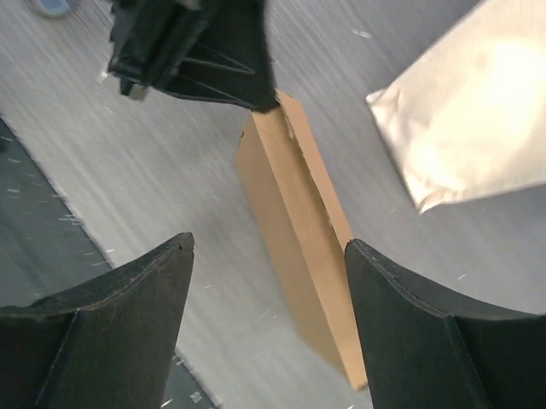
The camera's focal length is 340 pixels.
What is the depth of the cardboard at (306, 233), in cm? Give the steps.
Physical size ≈ 18.5 cm
Endpoints: (261, 114), (364, 385)
Size in the image = sqrt((364 - 261)^2 + (385 - 114)^2) = 290 px
Depth = focal length * physical size / size in the image = 340 * 18.5 / 290 = 21.7 cm
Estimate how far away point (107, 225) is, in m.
0.320
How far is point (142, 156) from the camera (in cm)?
33.4
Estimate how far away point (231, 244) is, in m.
0.339
